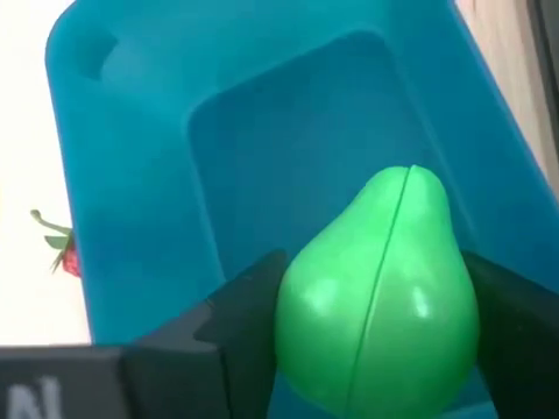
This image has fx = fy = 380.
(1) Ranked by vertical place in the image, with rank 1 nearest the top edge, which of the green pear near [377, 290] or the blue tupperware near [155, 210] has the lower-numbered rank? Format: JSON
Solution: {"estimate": "the blue tupperware"}
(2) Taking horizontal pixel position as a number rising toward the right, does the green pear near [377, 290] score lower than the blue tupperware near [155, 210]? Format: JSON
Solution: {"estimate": "no"}
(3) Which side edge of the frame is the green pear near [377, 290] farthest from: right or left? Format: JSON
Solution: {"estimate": "left"}
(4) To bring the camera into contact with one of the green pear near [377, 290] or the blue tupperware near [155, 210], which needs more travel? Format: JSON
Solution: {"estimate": "the blue tupperware"}
